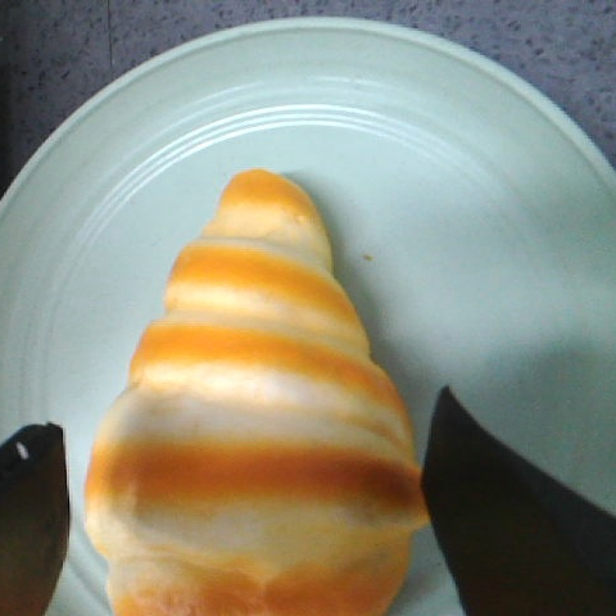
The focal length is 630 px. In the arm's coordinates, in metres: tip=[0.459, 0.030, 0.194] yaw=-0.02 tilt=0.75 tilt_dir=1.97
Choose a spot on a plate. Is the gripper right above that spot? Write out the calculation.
Plate: at (485, 227)
Going straight down, the gripper lands at: (264, 468)
Gap right in the picture ≈ 0.048 m
Gap up in the picture ≈ 0.064 m
Picture right, in the arm's axes = (cos(yaw), sin(yaw)) = (cos(-0.02), sin(-0.02)) = (1.000, -0.020)
Picture up, in the arm's axes = (-sin(yaw), cos(yaw)) = (0.020, 1.000)
Move = gap right × picture right + gap up × picture up = 0.048 × (1.000, -0.020) + 0.064 × (0.020, 1.000) = (0.049, 0.063) m
Target = tip + move = (0.459, 0.030) + (0.049, 0.063) = (0.508, 0.093) m
Distance to move = √(0.049² + 0.063²) = 0.080 m
Lined up (within 0.02 m)? 0.080 ≥ 0.02, so no
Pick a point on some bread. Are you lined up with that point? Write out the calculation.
Bread: at (252, 487)
Going straight down, the gripper lands at: (264, 468)
Gap right in the picture ≈ -0.003 m
Gap up in the picture ≈ -0.003 m
Picture right, in the arm's axes = (cos(yaw), sin(yaw)) = (cos(-0.02), sin(-0.02)) = (1.000, -0.020)
Picture up, in the arm's axes = (-sin(yaw), cos(yaw)) = (0.020, 1.000)
Move = gap right × picture right + gap up × picture up = -0.003 × (1.000, -0.020) + (-0.003) × (0.020, 1.000) = (-0.003, -0.003) m
Target = tip + move = (0.459, 0.030) + (-0.003, -0.003) = (0.456, 0.027) m
Distance to move = √((-0.003)² + (-0.003)²) = 0.004 m
Lined up (within 0.02 m)? 0.004 < 0.02, so yes
